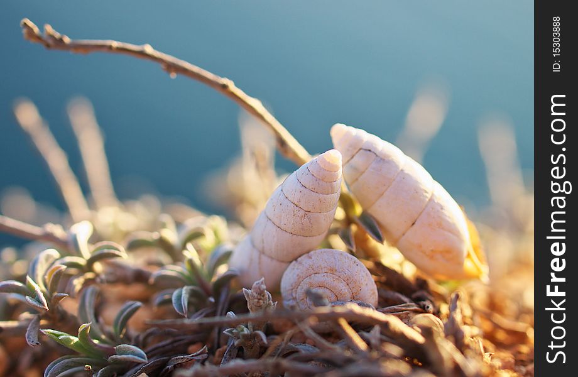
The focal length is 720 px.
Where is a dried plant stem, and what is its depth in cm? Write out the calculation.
Position in the image: (174, 68)
Edges: (26, 18), (310, 156)
Span in the image = √((310 - 26)² + (156 - 18)²) = 316 px
Real span ≈ 3.3 cm
Distance = focal length × real span / span in the image = 720 × 3.3 / 316 = 7.5 cm
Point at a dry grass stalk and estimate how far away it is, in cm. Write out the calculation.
Position in the image: (53, 158)
Edges: (20, 100), (87, 218)
Span in the image = √((87 - 20)² + (218 - 100)²) = 136 px
Real span ≈ 2.1 cm
Distance = focal length × real span / span in the image = 720 × 2.1 / 136 = 11.1 cm
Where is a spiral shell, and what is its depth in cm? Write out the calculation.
Position in the image: (408, 205)
Edges: (335, 125), (473, 276)
Span in the image = √((473 - 335)² + (276 - 125)²) = 205 px
Real span ≈ 2.0 cm
Distance = focal length × real span / span in the image = 720 × 2.0 / 205 = 7.0 cm
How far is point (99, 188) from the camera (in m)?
0.12
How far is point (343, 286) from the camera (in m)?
0.07
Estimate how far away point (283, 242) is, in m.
0.07
